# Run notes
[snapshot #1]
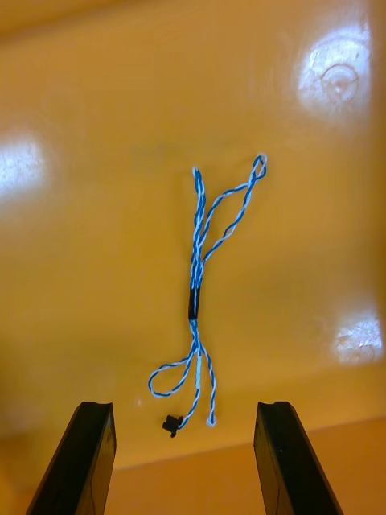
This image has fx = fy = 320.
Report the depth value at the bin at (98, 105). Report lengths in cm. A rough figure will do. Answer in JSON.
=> {"answer_cm": 15}
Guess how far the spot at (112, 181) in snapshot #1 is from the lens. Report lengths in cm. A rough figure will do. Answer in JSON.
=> {"answer_cm": 16}
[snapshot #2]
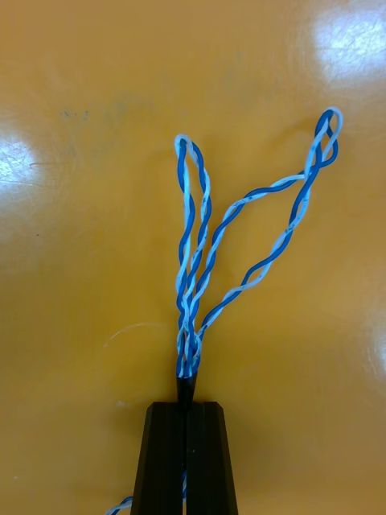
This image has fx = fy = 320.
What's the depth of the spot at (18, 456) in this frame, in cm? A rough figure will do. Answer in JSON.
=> {"answer_cm": 10}
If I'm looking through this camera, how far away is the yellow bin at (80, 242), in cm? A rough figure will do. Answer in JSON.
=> {"answer_cm": 8}
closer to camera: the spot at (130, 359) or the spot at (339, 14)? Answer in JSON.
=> {"answer": "spot at (339, 14)"}
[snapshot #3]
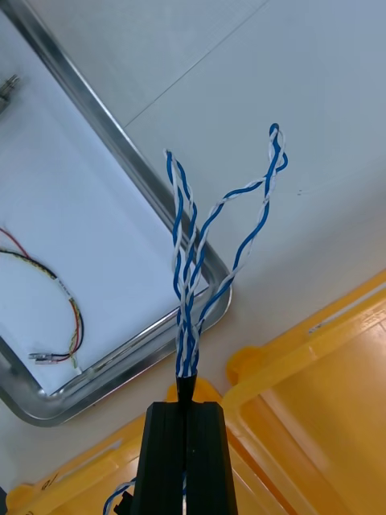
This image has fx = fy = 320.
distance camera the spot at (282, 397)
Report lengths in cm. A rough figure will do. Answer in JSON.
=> {"answer_cm": 32}
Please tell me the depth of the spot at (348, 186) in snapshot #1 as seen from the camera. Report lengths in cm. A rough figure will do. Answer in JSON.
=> {"answer_cm": 16}
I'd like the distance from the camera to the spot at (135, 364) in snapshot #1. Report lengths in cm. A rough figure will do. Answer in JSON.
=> {"answer_cm": 20}
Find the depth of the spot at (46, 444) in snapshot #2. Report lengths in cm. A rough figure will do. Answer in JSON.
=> {"answer_cm": 10}
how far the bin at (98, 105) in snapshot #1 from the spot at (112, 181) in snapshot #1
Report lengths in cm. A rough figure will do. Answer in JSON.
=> {"answer_cm": 4}
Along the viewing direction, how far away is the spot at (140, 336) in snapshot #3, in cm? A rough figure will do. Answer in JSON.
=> {"answer_cm": 31}
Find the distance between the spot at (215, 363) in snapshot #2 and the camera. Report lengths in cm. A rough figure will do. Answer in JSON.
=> {"answer_cm": 9}
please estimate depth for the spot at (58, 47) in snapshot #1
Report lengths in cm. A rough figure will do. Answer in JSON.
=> {"answer_cm": 14}
